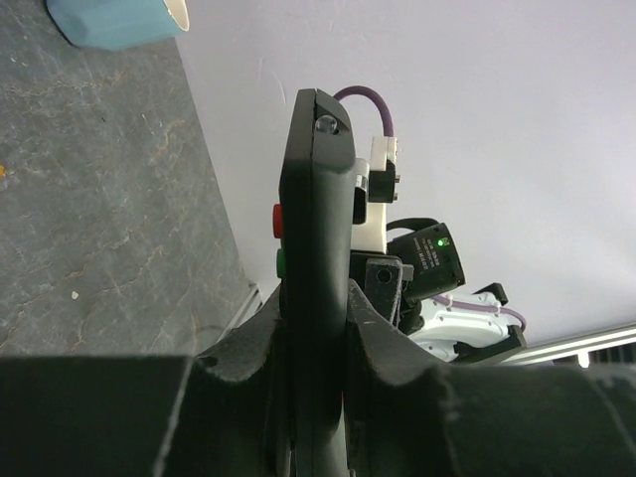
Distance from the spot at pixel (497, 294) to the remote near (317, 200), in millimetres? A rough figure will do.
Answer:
about 512 mm
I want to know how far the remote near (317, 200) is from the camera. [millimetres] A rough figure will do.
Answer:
about 78 mm
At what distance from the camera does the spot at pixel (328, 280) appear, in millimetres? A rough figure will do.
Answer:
about 86 mm
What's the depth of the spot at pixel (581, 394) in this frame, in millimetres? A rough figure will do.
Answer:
about 35 mm
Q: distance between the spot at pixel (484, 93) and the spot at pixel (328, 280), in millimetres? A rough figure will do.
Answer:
about 787 mm
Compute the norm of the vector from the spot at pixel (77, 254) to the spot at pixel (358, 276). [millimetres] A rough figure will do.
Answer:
about 242 mm
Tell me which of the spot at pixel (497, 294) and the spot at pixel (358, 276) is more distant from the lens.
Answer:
the spot at pixel (497, 294)
